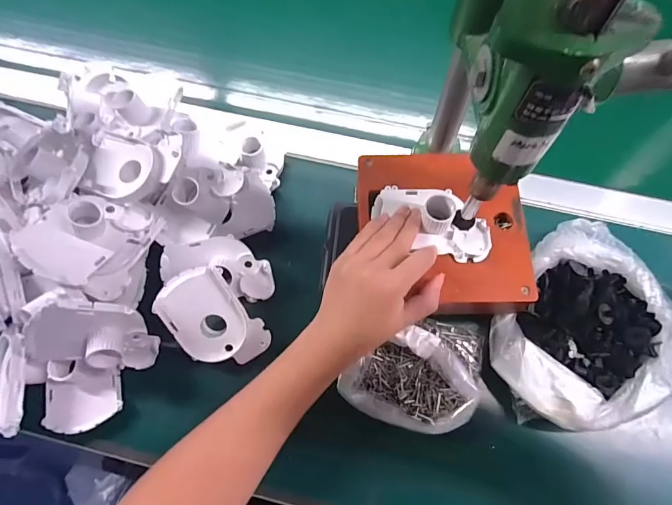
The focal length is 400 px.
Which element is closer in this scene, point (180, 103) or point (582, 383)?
point (582, 383)

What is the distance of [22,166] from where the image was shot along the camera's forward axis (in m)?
0.382

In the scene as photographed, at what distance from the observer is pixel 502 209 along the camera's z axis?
14.42 inches

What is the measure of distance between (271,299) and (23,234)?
216 millimetres

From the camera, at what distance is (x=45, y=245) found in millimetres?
343

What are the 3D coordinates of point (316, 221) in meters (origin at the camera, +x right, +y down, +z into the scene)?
(-0.021, -0.034, 0.458)

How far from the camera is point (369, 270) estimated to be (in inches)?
12.33

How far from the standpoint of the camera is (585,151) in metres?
0.988

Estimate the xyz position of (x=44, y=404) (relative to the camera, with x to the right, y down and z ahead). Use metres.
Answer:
(-0.265, 0.139, 0.365)

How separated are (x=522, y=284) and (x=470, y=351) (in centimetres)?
8.0

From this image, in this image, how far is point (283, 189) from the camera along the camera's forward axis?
0.465 m

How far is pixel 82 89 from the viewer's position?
464mm

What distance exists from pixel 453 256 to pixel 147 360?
0.300 m

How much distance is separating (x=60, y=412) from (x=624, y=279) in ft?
1.834

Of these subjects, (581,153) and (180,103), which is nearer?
(180,103)

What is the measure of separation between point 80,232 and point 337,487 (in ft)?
1.128

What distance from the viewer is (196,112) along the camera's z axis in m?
0.477

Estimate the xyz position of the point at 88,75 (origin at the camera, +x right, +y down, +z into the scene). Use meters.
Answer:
(-0.279, -0.198, 0.473)

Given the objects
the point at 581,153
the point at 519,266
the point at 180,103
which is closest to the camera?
the point at 519,266

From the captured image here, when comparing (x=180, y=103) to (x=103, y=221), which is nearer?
(x=103, y=221)

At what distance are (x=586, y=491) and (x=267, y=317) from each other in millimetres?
338

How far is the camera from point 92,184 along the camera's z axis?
0.394m

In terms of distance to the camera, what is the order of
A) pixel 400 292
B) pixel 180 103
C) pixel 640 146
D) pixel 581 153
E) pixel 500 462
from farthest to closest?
1. pixel 581 153
2. pixel 640 146
3. pixel 180 103
4. pixel 500 462
5. pixel 400 292
